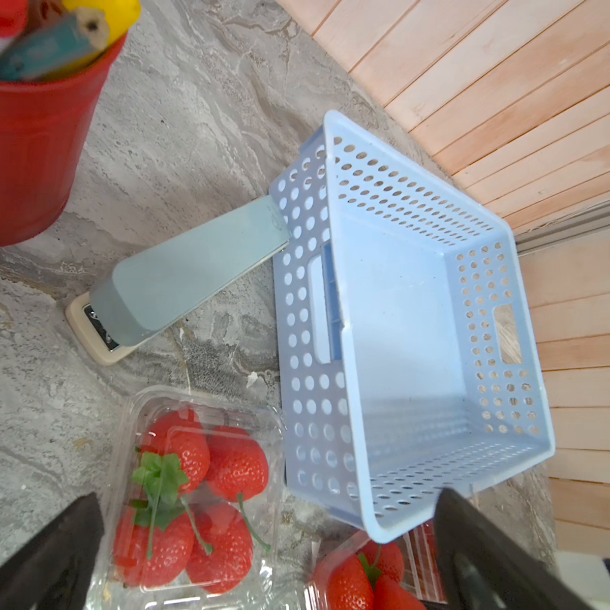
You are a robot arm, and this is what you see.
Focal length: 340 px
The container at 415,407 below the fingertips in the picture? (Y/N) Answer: N.
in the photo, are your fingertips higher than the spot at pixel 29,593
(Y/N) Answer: Y.
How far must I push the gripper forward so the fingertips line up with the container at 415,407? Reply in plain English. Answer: In the pointing direction, the distance still to close between the jaws and the container at 415,407 is 22 cm.
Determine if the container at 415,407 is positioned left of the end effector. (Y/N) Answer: N
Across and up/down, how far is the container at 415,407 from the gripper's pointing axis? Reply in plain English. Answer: To line the gripper up with the container at 415,407 in its own frame, it should move 16 cm right and 16 cm down.
